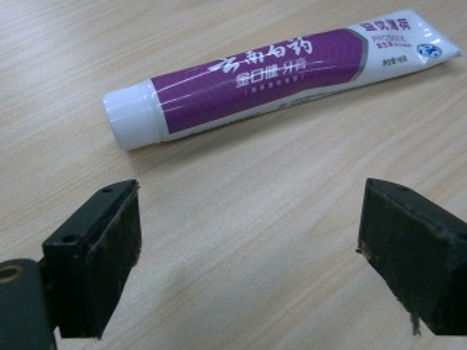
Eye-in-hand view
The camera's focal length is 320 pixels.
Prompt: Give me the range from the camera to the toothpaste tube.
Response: 14.7 cm

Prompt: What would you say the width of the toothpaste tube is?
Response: 3.1 cm

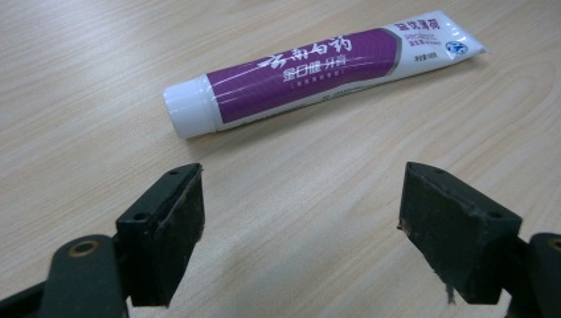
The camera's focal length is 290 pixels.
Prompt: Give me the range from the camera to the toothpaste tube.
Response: 15.0 cm

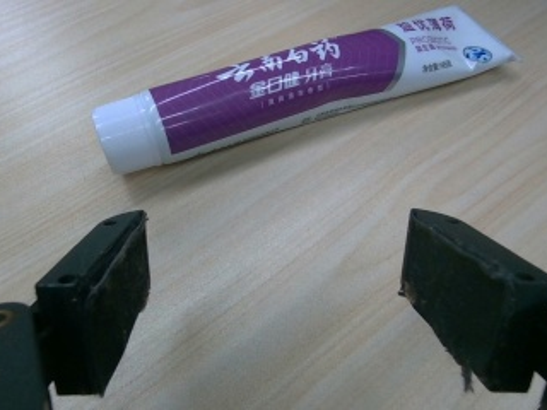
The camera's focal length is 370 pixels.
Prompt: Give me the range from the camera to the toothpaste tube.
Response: 14.9 cm

